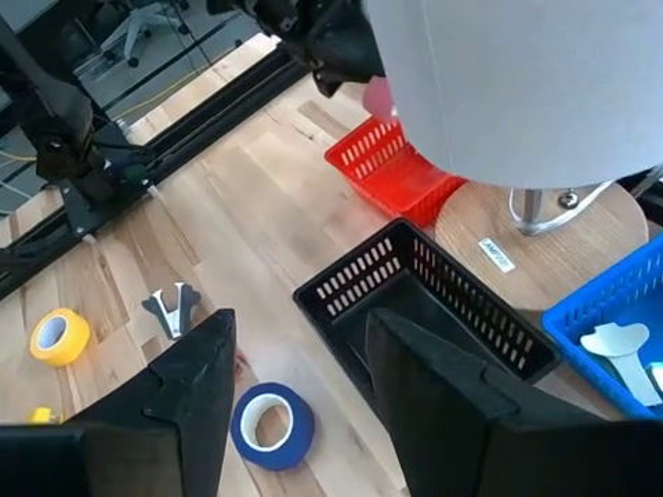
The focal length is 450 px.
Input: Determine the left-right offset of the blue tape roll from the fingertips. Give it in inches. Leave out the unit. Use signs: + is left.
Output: 0.1
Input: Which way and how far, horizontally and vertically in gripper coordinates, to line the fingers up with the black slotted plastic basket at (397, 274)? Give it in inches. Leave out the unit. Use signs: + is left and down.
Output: (-4.0, 3.9)
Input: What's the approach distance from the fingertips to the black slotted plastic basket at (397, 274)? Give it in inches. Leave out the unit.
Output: 10.0
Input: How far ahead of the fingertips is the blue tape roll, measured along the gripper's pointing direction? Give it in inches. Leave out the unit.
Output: 6.0
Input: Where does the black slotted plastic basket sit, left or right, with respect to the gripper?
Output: right
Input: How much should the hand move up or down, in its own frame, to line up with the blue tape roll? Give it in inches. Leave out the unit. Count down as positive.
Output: 7.8
